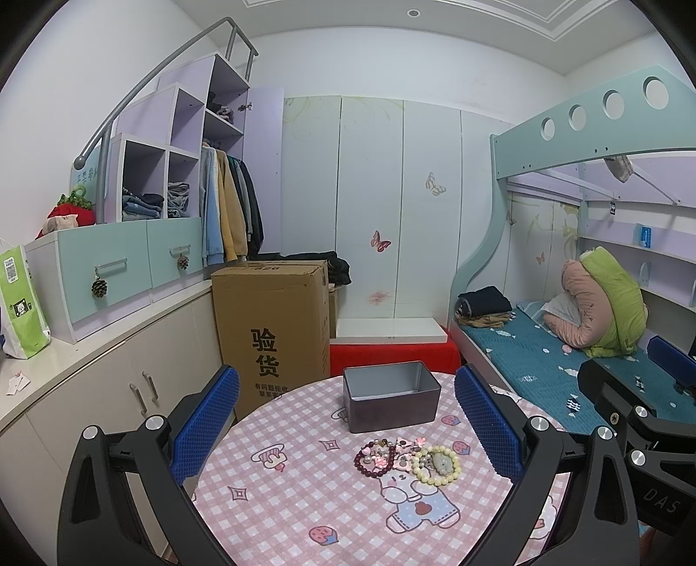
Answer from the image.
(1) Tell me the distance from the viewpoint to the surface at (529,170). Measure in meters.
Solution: Around 1.092 m.
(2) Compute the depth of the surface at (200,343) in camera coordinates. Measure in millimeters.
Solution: It's 932 mm away.
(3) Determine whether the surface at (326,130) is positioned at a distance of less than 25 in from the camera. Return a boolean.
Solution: False
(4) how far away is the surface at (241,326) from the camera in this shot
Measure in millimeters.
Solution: 1031 mm or so.
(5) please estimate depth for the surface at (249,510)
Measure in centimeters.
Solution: I'd estimate 22.4 cm.
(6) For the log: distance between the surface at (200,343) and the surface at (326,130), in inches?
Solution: Roughly 55.7 in.
